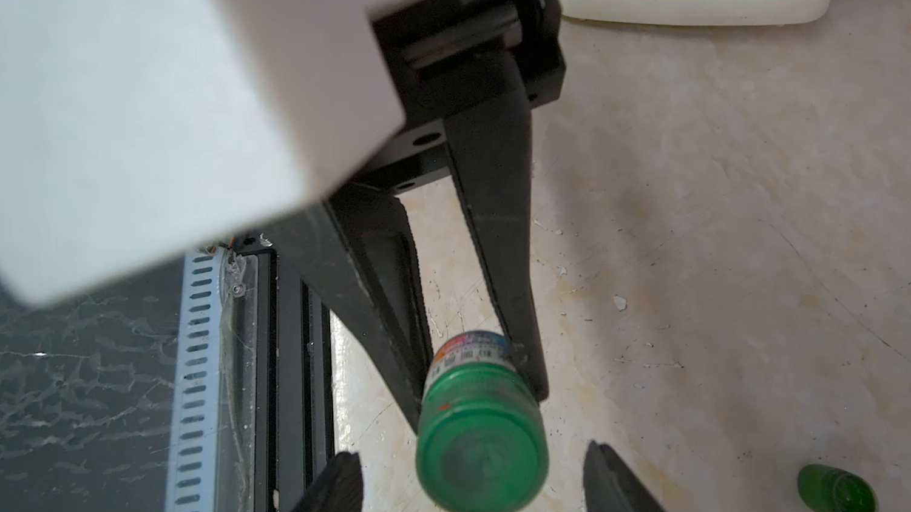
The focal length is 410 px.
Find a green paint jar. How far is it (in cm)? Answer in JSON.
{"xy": [482, 455], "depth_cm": 10.0}
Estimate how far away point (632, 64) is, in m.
0.450
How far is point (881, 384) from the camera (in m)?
0.338
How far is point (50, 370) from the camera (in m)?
0.358
